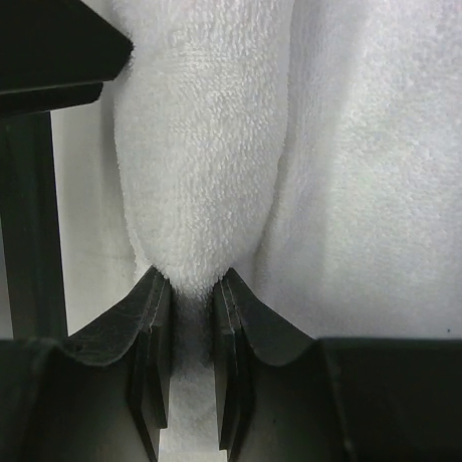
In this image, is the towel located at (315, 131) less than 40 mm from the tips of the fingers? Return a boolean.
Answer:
false
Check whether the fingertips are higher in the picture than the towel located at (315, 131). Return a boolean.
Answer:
false
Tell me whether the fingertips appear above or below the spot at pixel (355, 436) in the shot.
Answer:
above
